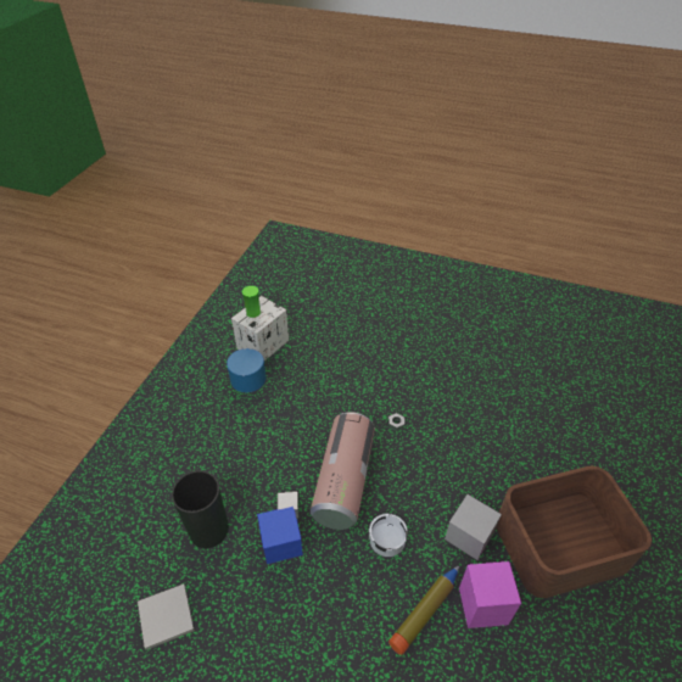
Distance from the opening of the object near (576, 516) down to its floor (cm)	5.6 centimetres
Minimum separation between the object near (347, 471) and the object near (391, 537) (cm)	1.6 centimetres
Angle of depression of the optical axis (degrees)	46°
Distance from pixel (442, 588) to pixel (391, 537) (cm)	8.0 centimetres
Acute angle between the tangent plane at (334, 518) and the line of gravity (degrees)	0°
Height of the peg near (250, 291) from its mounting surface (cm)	4.1 centimetres
